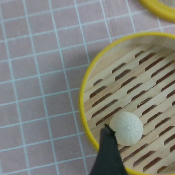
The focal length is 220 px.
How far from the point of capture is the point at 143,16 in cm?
42.1

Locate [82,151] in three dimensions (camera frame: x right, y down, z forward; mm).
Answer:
(-9, 104, 359)

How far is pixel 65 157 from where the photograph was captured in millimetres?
357

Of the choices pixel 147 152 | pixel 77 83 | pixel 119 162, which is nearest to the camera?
pixel 119 162

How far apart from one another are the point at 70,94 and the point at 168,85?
0.162m

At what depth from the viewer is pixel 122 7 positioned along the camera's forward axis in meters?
0.425

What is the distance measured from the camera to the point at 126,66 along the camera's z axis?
0.367 m

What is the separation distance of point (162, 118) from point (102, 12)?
0.222 m

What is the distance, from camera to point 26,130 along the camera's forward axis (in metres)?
0.365

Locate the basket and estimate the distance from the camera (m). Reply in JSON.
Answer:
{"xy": [87, 92], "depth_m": 0.360}

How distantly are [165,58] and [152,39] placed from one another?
0.129 feet

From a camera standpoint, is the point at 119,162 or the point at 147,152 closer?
the point at 119,162

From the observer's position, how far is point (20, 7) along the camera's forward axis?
415 millimetres

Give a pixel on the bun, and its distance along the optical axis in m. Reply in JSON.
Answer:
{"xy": [126, 128], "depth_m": 0.338}

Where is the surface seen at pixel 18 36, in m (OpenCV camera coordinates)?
(-0.127, -0.093, 0.398)

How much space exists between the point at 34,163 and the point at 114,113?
15.5cm

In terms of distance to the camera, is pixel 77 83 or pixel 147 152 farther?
pixel 77 83

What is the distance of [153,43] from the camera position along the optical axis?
35.3 cm

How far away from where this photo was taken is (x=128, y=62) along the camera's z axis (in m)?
0.368
